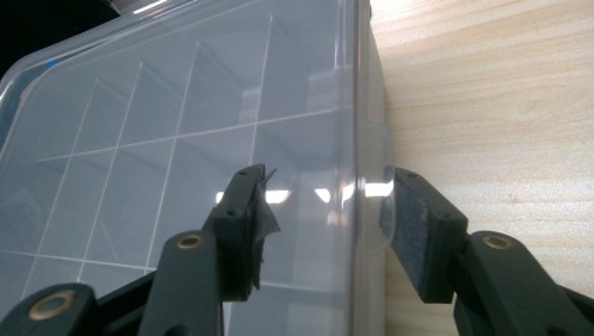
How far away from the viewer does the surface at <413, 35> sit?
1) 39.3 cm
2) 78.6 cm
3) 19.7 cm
3)
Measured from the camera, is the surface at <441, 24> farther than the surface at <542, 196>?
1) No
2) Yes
2)
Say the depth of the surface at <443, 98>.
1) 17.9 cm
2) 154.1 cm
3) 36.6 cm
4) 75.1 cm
1)
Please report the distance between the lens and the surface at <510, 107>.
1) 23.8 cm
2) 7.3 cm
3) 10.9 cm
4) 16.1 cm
4)
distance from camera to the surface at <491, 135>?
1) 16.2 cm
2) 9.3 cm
1)
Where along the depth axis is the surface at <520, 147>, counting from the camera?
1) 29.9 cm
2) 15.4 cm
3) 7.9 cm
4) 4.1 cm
2)
